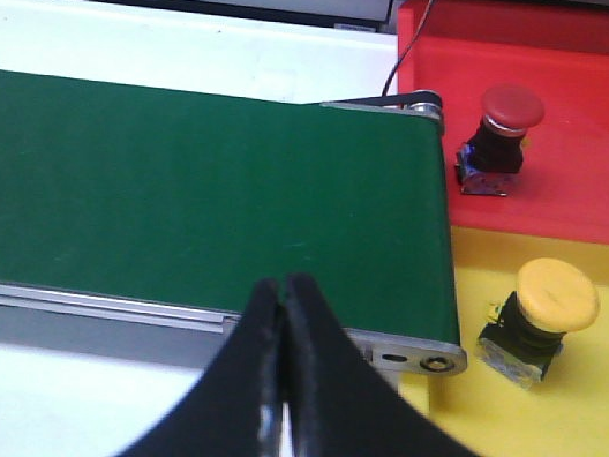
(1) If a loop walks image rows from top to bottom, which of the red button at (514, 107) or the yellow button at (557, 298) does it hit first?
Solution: the red button
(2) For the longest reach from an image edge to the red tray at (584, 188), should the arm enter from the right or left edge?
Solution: left
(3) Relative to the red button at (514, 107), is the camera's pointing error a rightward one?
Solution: no
